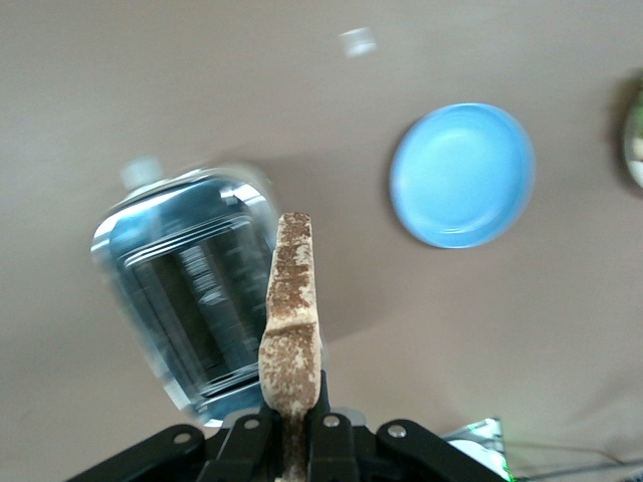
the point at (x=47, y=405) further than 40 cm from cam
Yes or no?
Yes.
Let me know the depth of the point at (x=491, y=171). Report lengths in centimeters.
55.4 cm.
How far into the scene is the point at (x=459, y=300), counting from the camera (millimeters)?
611 mm.
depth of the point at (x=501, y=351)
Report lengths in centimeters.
64.9 cm.
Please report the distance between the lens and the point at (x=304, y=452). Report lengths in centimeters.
12.3 cm.
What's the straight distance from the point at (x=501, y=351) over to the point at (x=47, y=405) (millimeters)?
699 mm.
